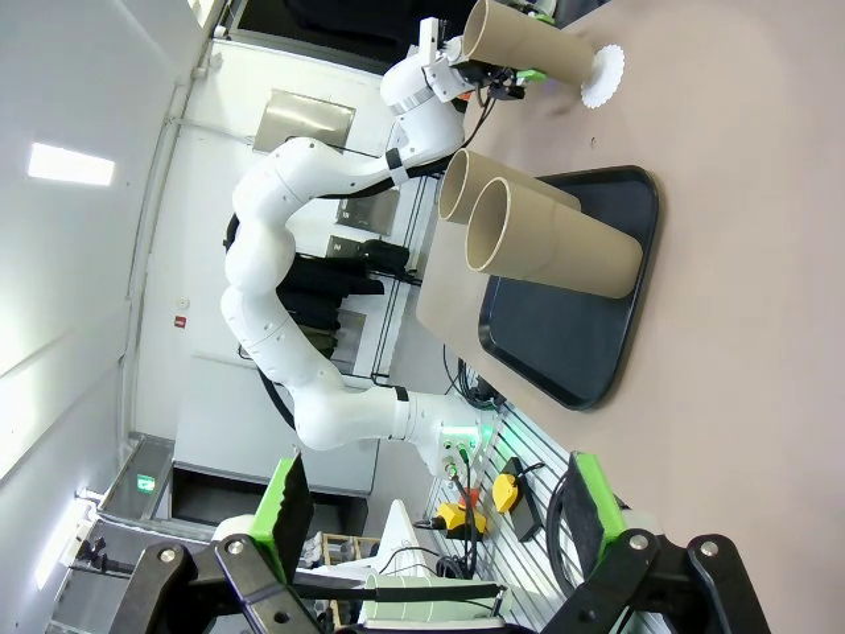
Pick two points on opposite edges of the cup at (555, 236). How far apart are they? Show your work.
Actual span ~ 7.3 cm
Endpoints: (546, 282), (562, 203)
Span in the image = sqrt((562 - 546)**2 + (282 - 203)**2) = 81 px
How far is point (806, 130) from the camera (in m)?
0.257
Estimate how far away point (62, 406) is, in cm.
278.3
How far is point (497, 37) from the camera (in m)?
0.508
